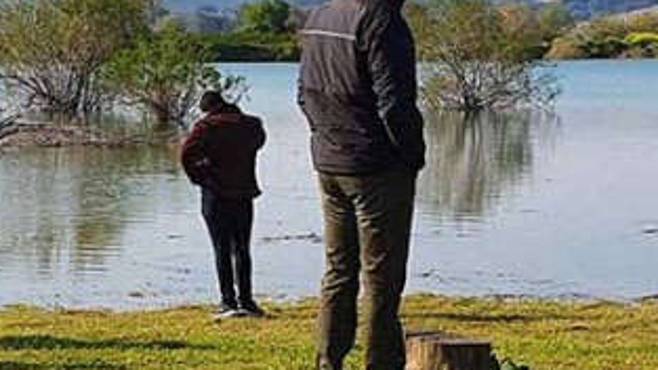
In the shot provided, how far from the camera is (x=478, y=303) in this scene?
1494 cm

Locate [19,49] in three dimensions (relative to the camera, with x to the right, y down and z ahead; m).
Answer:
(-7.89, -3.46, 44.63)

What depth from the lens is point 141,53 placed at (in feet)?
138

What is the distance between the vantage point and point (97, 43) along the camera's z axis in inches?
1762

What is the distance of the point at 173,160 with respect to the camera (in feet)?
110

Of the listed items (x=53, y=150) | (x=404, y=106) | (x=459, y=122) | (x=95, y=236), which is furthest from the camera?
(x=459, y=122)

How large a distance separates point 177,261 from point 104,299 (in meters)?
2.88

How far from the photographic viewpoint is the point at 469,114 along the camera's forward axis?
50.8 metres

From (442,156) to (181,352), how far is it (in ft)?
78.4

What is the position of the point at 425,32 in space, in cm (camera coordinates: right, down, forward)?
(287, -452, 5142)

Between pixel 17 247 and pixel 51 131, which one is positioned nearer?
pixel 17 247

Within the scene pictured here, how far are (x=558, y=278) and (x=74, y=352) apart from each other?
799 cm

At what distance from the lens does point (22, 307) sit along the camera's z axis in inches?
601

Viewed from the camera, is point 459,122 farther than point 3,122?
Yes

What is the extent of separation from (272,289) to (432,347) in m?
9.53

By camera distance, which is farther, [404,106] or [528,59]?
[528,59]

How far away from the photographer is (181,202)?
2556 cm

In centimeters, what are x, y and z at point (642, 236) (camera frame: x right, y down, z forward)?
(396, 65, 2178)

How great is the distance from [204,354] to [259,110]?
42072mm

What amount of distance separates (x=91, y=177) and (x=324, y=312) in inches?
921

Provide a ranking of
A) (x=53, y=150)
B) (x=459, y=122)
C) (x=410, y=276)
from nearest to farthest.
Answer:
(x=410, y=276) → (x=53, y=150) → (x=459, y=122)

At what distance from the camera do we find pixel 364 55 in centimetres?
690

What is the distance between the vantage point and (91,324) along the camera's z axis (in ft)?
42.8
